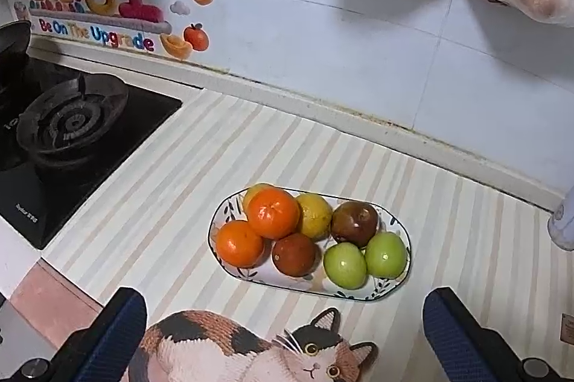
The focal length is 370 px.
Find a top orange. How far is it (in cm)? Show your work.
Pixel: (271, 212)
Edges: (248, 204), (297, 223)
Size in pixels = sqrt((297 - 248)^2 + (223 - 204)^2) = 53 px
Physical size ≈ 6.4 cm
Distance from the camera = focal length * physical size / size in pixels = 370 * 6.4 / 53 = 44.7 cm
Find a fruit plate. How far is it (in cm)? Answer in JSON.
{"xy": [265, 272], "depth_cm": 48.3}
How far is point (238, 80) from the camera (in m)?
0.71
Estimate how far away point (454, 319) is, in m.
0.09
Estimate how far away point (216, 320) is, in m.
0.45
